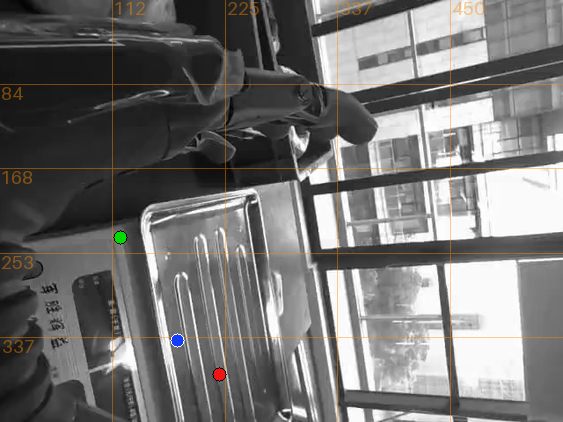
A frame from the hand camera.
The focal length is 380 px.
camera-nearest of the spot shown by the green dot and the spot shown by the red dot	the spot shown by the green dot
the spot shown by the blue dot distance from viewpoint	33.0 centimetres
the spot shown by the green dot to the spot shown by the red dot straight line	18.7 centimetres
